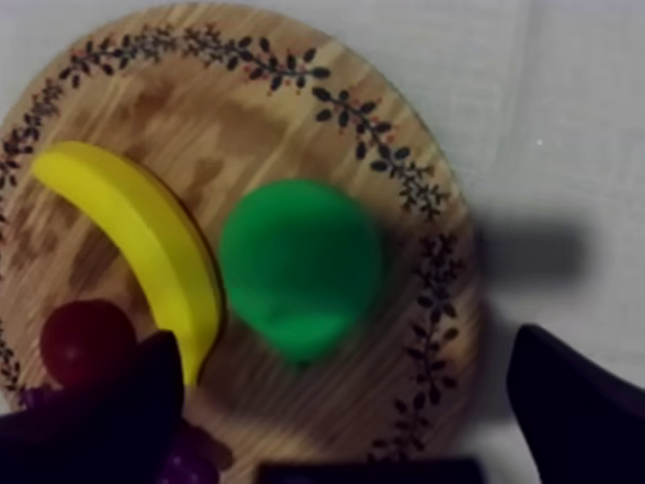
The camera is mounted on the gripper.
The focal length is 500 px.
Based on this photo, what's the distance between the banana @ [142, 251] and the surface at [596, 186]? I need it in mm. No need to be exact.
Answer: 220
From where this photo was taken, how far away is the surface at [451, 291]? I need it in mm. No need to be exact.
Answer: 223
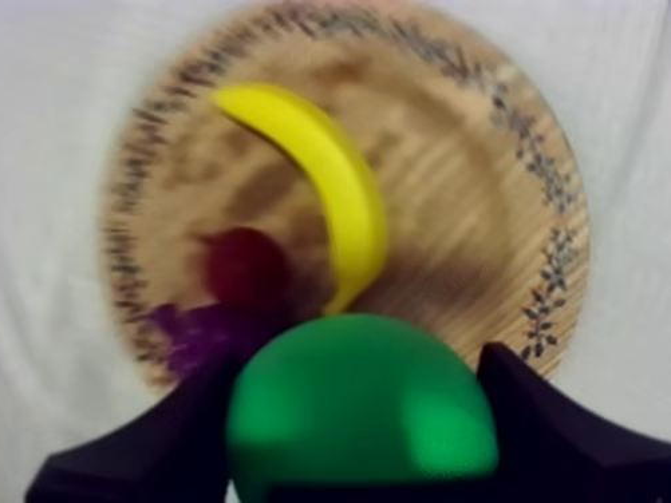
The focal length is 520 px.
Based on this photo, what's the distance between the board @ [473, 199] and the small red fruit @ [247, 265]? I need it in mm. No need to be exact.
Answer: 142
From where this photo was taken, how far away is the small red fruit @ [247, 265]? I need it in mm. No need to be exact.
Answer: 298
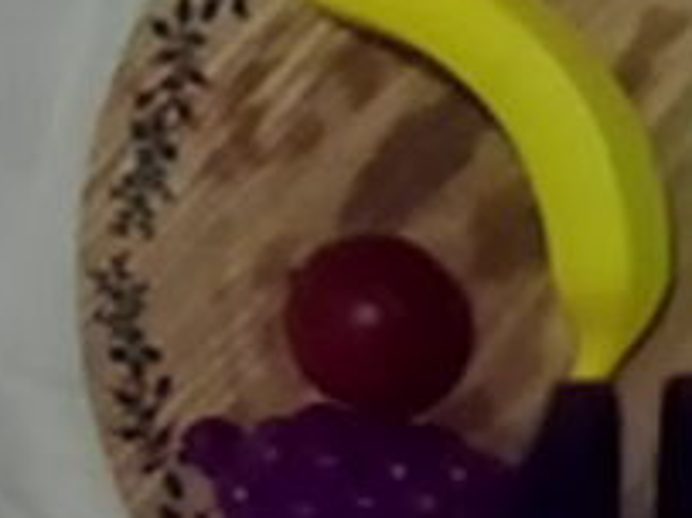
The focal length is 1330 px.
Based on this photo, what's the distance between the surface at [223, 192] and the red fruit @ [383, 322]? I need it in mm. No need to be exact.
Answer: 93
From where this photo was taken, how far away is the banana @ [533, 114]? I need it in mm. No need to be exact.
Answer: 353
